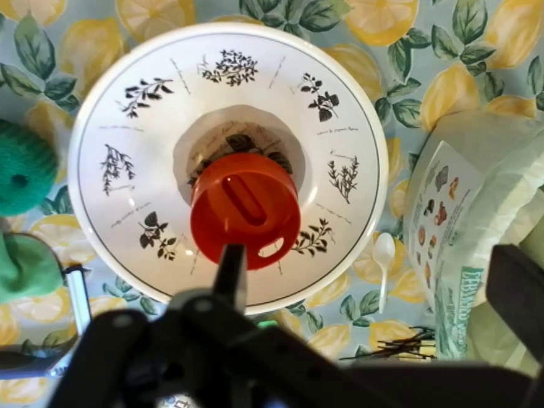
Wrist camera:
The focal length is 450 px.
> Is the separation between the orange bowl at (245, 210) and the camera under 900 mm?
Yes
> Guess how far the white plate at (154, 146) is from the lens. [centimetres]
It's roughly 50.7 cm from the lens.
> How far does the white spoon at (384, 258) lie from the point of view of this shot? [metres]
The depth is 0.605 m.
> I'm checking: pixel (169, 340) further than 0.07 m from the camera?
Yes
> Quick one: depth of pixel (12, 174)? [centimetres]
Its depth is about 48.5 cm.
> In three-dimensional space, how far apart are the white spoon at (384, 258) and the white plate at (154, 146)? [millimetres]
About 327 mm apart.
